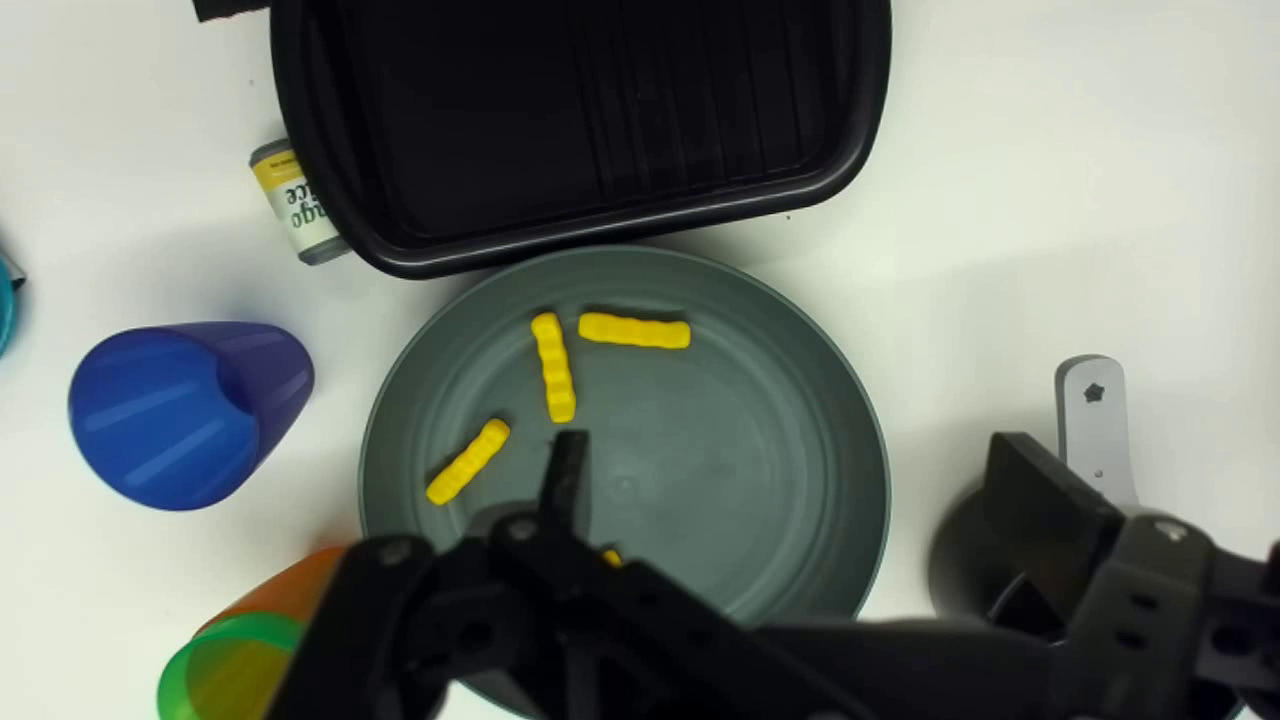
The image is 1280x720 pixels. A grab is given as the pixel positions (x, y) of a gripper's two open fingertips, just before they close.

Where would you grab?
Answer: [[157, 310], [266, 482]]

